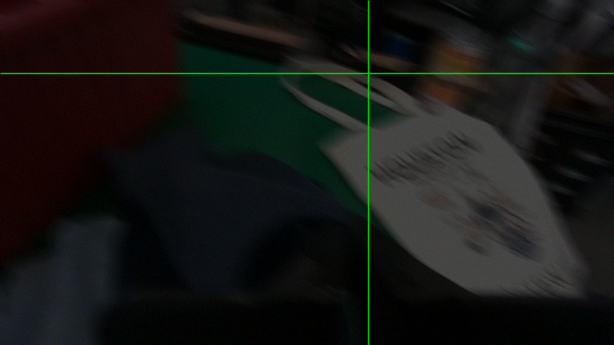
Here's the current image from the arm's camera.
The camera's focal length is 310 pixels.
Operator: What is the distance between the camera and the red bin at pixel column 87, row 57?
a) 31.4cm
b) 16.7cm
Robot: a
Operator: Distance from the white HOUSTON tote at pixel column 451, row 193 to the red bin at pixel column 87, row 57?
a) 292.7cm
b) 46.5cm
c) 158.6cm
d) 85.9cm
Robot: b
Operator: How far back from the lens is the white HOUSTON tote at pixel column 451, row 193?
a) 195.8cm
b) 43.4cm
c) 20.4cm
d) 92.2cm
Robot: b
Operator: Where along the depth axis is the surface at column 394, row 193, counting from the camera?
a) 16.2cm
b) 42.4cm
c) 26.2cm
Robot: b
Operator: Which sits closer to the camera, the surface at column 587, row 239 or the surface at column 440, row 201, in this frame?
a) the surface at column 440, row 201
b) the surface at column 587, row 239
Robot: a
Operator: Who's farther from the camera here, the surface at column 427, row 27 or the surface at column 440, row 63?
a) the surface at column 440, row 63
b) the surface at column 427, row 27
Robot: b
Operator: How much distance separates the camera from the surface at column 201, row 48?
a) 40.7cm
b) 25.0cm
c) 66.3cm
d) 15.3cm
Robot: c
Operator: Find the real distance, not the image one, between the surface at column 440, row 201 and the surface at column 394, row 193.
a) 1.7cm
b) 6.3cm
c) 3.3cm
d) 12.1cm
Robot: b
